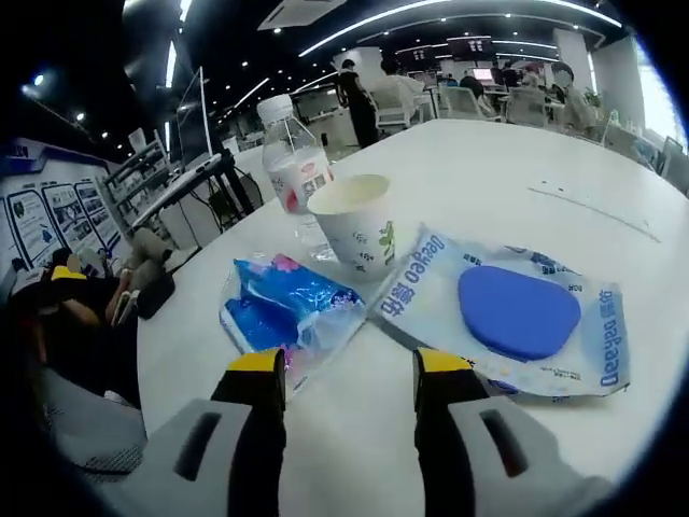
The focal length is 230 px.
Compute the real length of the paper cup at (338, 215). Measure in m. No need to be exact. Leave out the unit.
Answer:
0.09
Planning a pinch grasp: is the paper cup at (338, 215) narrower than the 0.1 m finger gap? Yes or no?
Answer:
yes
